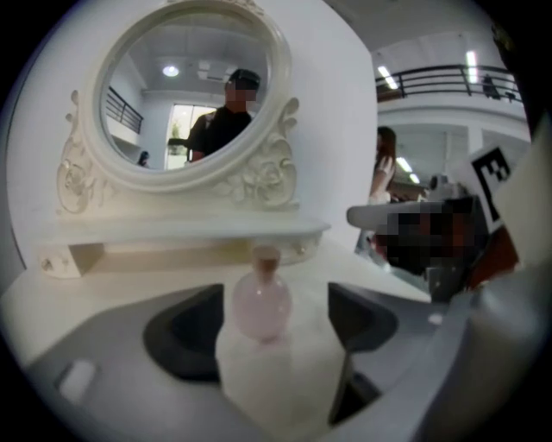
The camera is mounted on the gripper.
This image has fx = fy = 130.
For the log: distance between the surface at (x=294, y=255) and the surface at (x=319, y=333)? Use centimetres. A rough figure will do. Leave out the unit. 16
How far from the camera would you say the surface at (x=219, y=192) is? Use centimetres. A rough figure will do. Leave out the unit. 28
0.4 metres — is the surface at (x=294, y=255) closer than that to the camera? Yes.
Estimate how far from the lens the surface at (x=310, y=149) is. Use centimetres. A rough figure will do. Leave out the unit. 39
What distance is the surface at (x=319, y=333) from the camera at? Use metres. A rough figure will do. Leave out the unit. 0.13
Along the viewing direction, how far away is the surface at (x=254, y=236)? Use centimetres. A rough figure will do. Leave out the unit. 22
